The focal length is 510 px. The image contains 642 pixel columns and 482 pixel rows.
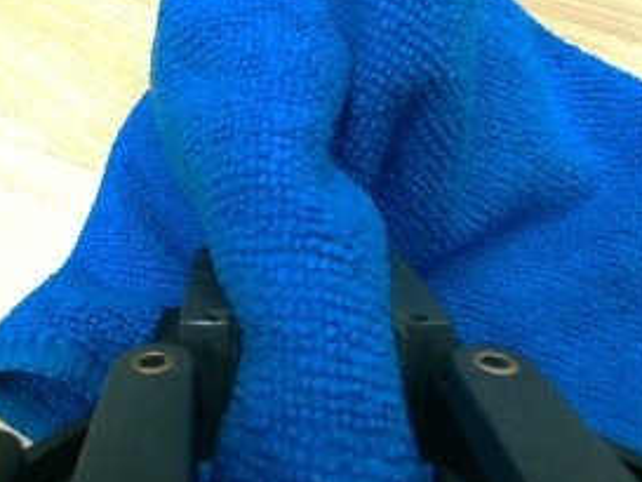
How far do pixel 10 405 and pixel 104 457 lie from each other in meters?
0.041

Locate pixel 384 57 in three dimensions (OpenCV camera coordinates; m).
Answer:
(0.010, -0.030, 0.087)

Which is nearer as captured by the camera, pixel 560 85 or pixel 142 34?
pixel 560 85

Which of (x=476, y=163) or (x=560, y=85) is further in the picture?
(x=560, y=85)

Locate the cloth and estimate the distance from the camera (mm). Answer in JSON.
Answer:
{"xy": [459, 144], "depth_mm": 98}

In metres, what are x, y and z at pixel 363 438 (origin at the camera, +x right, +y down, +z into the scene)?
(0.005, 0.025, 0.067)

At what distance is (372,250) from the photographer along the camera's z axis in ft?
0.260

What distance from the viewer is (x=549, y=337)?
9.6 cm

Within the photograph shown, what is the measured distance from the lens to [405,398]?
0.249 ft

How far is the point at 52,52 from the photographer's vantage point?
0.498ft

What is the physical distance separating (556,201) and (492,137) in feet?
0.059

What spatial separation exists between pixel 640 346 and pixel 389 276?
4.8cm

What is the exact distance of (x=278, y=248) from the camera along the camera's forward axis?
0.243 feet

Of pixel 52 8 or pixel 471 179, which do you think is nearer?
pixel 471 179

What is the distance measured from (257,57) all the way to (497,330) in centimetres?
6.4

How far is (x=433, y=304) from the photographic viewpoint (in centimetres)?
7.9

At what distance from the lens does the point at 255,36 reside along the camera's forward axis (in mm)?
85

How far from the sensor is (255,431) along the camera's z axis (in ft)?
0.224
